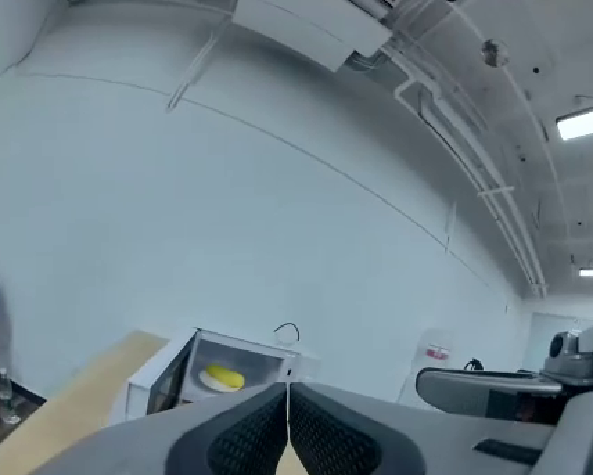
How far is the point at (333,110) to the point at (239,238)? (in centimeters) 121 centimetres
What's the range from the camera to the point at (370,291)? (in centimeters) 137 centimetres
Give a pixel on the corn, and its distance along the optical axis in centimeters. (223,375), 51 centimetres
